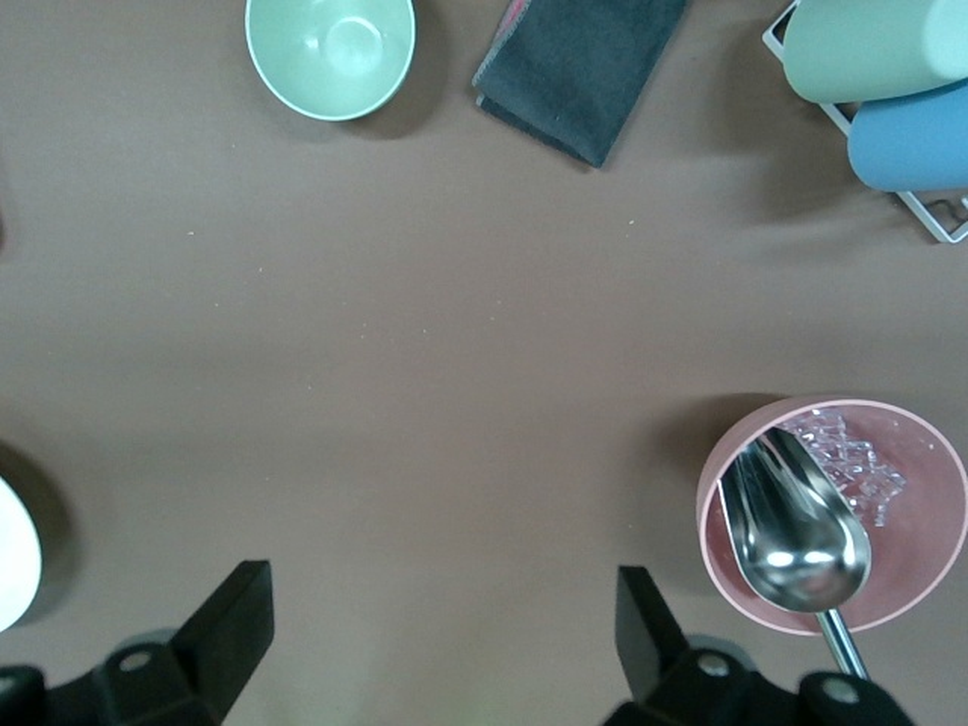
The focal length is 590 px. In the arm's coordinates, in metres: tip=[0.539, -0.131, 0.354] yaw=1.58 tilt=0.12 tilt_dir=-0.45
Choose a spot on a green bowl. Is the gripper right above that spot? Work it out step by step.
Green bowl: pixel (335, 59)
Going straight down, the gripper lands at: (492, 343)
Error right in the image ≈ -0.118 m
Error up in the image ≈ 0.226 m
Image right, in the arm's axes = (cos(yaw), sin(yaw)) = (cos(1.58), sin(1.58)) = (-0.009, 1.000)
Image up, in the arm's axes = (-sin(yaw), cos(yaw)) = (-1.000, -0.009)
Move = error right × image right + error up × image up = -0.118 × (-0.009, 1.000) + 0.226 × (-1.000, -0.009) = (-0.225, -0.120) m
Goal = tip + move = (0.539, -0.131) + (-0.225, -0.120) = (0.314, -0.251) m
Distance to move = √((-0.225)² + (-0.120)²) = 0.255 m
Lined up (within 0.02 m)? 0.255 ≥ 0.02, so no
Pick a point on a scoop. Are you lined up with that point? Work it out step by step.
Scoop: pixel (802, 545)
Going straight down, the gripper lands at: (492, 343)
Error right in the image ≈ 0.241 m
Error up in the image ≈ -0.144 m
Image right, in the arm's axes = (cos(yaw), sin(yaw)) = (cos(1.58), sin(1.58)) = (-0.009, 1.000)
Image up, in the arm's axes = (-sin(yaw), cos(yaw)) = (-1.000, -0.009)
Move = error right × image right + error up × image up = 0.241 × (-0.009, 1.000) + (-0.144) × (-1.000, -0.009) = (0.142, 0.242) m
Goal = tip + move = (0.539, -0.131) + (0.142, 0.242) = (0.681, 0.111) m
Distance to move = √(0.142² + 0.242²) = 0.281 m
Lined up (within 0.02 m)? 0.281 ≥ 0.02, so no
